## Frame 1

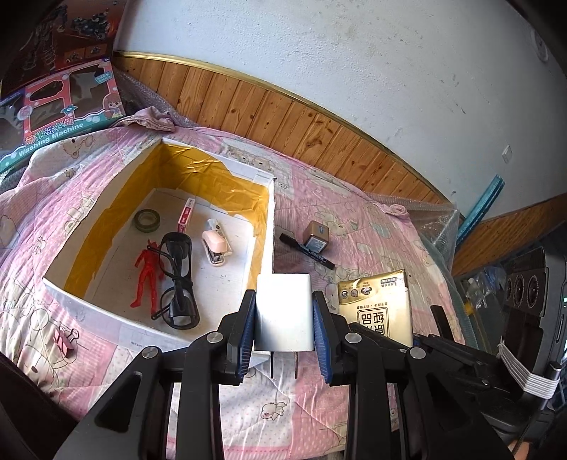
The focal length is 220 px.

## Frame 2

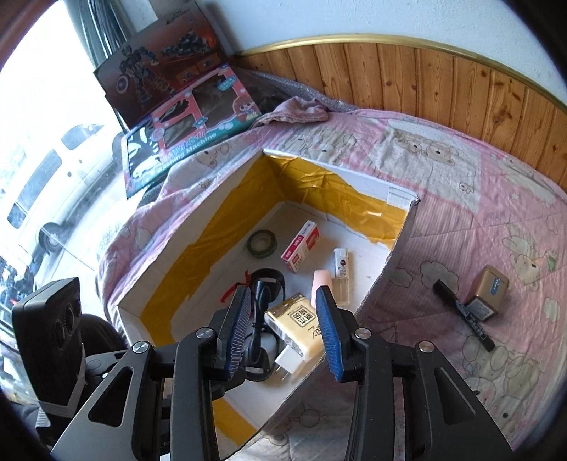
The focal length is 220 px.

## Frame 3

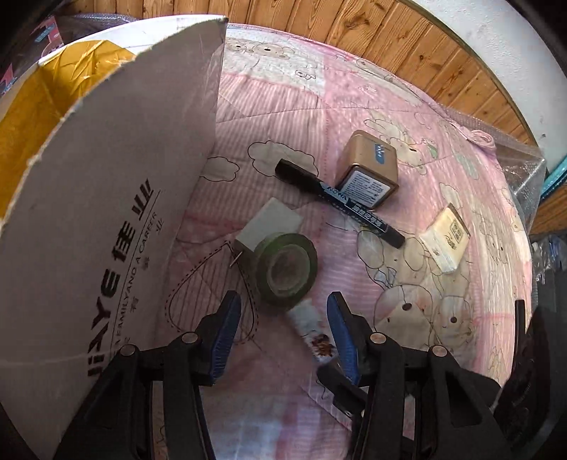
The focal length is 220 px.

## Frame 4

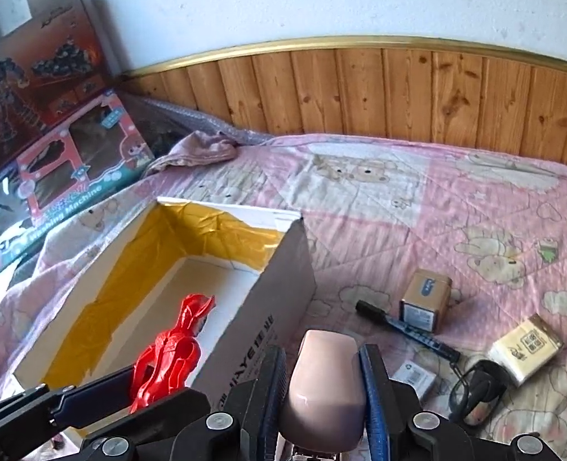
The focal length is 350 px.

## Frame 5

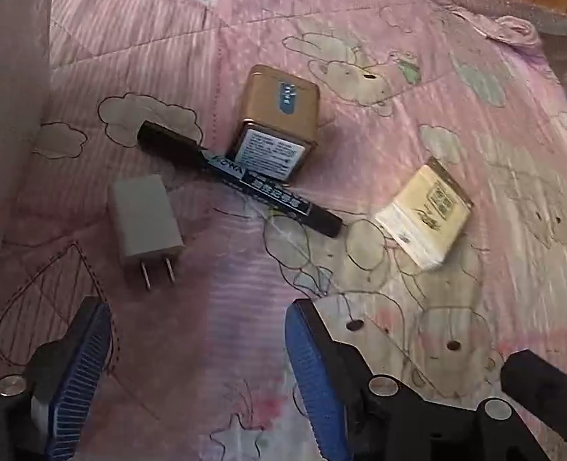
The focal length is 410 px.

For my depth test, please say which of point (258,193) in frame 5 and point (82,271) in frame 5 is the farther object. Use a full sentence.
Out of point (258,193) in frame 5 and point (82,271) in frame 5, the one further from the camera is point (258,193) in frame 5.
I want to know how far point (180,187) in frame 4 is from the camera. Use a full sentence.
The camera is separated from point (180,187) in frame 4 by 71.7 centimetres.
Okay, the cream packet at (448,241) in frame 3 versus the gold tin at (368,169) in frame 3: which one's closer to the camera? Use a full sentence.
Comparing how far the cream packet at (448,241) in frame 3 and the gold tin at (368,169) in frame 3 are from the camera, the nearer is the gold tin.
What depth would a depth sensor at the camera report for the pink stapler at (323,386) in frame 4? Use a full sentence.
Relative to the camera, the pink stapler at (323,386) in frame 4 sits at a depth of 9.1 centimetres.
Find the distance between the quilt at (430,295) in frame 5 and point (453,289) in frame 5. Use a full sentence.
The Euclidean distance from the quilt at (430,295) in frame 5 to point (453,289) in frame 5 measures 2.7 centimetres.
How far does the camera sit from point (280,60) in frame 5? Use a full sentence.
Seen from the camera, point (280,60) in frame 5 lies at a depth of 31.5 centimetres.
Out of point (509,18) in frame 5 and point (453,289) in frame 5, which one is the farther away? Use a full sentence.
Given point (509,18) in frame 5 and point (453,289) in frame 5, the farther one from the lens is point (509,18) in frame 5.
